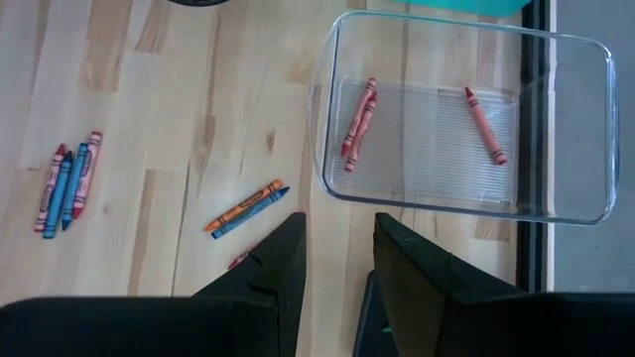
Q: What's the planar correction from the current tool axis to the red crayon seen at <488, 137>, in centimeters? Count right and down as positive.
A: [18.1, 2.8]
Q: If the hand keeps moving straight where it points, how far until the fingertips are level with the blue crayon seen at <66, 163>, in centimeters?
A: 21.5
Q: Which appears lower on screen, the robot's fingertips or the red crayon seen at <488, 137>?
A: The robot's fingertips.
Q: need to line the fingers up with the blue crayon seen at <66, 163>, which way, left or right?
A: left
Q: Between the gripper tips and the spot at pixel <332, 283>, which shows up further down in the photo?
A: The spot at pixel <332, 283>.
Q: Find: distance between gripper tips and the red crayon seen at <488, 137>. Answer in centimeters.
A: 31.0
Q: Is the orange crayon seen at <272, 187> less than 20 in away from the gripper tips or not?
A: Yes.
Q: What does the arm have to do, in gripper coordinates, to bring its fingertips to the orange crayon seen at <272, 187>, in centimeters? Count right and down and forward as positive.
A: [-5.5, 7.3, 21.4]
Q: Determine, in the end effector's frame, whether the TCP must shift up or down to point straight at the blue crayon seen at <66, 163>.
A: down
